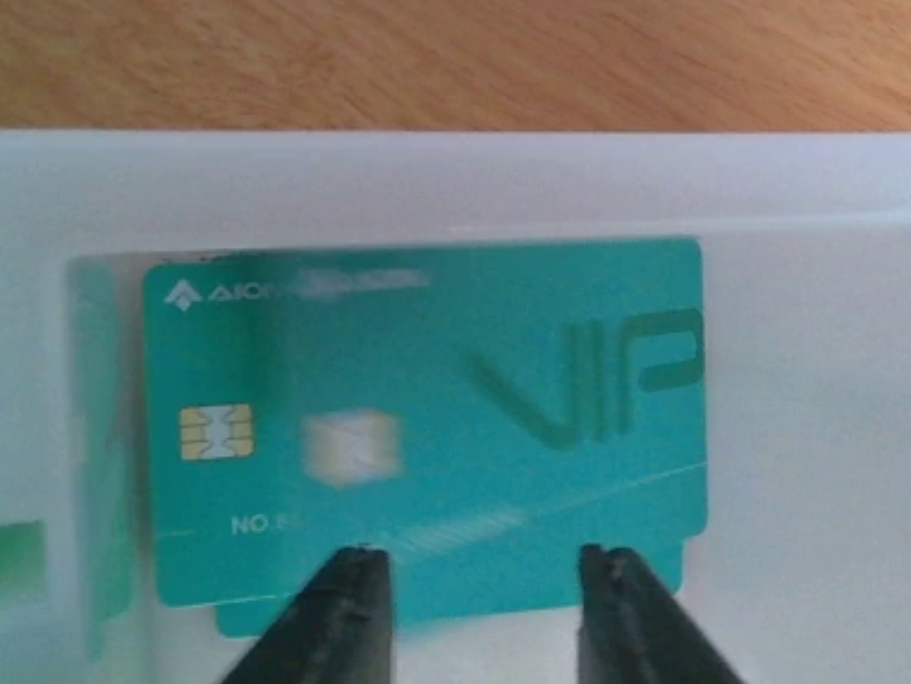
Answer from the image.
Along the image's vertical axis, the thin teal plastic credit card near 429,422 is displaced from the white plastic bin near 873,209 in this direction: down.
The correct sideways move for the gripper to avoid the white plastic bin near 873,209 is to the left.
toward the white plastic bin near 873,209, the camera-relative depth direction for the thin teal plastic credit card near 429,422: closer
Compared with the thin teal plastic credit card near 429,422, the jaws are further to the right in the image.
